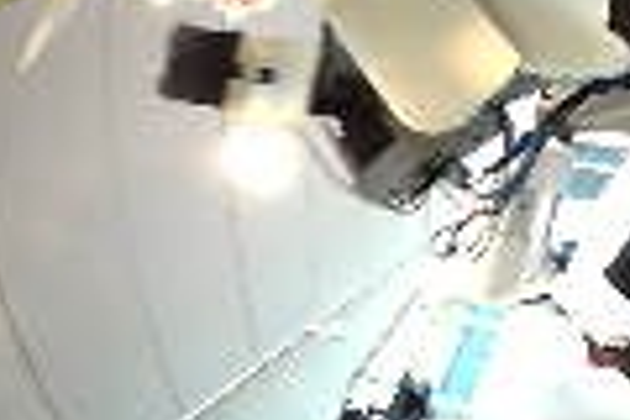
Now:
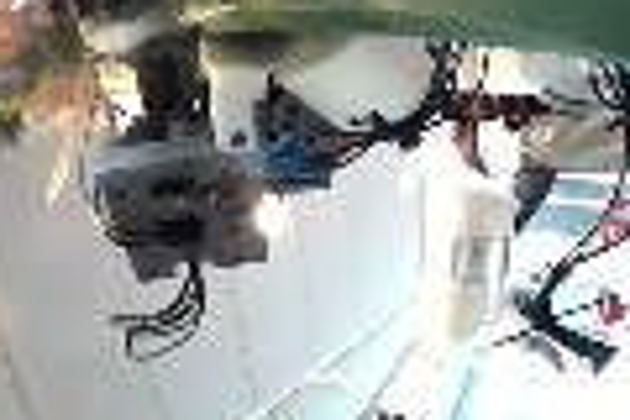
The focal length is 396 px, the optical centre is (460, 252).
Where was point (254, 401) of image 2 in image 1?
[254, 349]
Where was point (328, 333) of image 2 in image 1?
[330, 284]
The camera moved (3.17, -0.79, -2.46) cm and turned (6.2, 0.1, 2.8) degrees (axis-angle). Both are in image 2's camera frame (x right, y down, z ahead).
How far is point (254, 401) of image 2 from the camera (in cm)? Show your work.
In image 1: (254, 349)
Lens distortion: too large to triangulate
Depth by eye ≈ 208.3 cm
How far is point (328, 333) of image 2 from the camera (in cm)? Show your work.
In image 1: (330, 284)
Lens distortion: small
Without the rotation = (330, 284) rotated by (-6.2, -0.1, -2.8) degrees = (330, 334)
Parallax in x = 330 - 328 = 2 px, too small to triangulate
Depth by eye ≈ 271.1 cm
